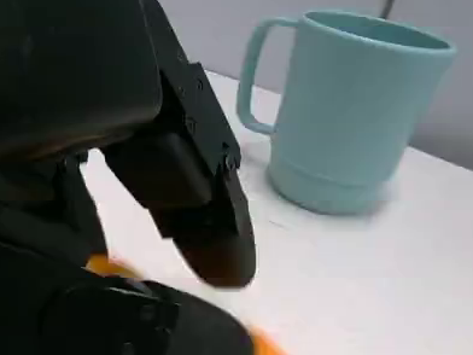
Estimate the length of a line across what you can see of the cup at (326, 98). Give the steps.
Actual span ≈ 11.4 cm
Edge pixels: (280, 192), (368, 16)
Apparent span = √((368 - 280)² + (192 - 16)²) = 197 px
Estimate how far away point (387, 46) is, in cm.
22.2
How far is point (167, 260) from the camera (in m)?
0.235
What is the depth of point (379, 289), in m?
0.225
